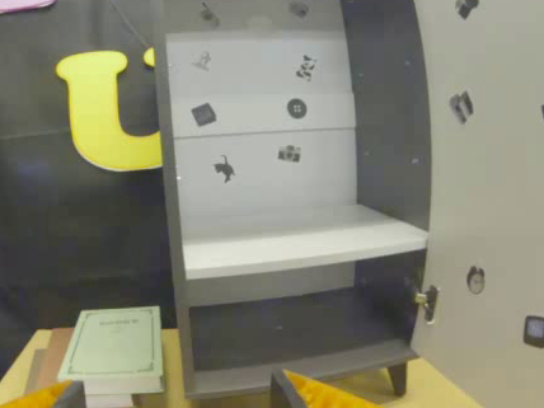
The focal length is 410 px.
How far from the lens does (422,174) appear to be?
0.603m

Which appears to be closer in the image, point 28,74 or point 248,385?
point 248,385

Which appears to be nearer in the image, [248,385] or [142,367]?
[248,385]

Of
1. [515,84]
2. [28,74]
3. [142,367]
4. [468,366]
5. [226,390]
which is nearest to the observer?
[515,84]

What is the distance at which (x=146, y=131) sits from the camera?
88.6 centimetres

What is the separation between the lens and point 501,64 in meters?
0.388

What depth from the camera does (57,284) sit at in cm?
88.2

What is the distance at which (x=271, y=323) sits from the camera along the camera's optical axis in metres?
0.737

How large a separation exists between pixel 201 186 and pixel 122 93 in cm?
34.2

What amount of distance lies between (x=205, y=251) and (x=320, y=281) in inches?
14.58

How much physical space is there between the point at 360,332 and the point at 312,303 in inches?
6.00

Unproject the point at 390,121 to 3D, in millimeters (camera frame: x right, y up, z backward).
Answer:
(213, 158, -678)

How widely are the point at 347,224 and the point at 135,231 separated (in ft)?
1.664

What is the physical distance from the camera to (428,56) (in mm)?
523

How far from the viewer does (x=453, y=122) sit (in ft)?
1.652

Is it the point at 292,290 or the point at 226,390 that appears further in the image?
the point at 292,290

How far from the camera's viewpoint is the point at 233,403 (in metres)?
0.676

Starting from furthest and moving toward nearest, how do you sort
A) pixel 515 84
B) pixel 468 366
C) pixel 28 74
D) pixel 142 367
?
pixel 28 74
pixel 142 367
pixel 468 366
pixel 515 84

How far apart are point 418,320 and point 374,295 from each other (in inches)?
6.98

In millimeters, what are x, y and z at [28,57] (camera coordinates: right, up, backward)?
(-576, 408, -796)

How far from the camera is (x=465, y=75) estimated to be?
0.455m

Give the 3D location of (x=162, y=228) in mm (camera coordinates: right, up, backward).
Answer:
(-258, -67, -933)

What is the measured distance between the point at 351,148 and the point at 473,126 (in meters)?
0.379
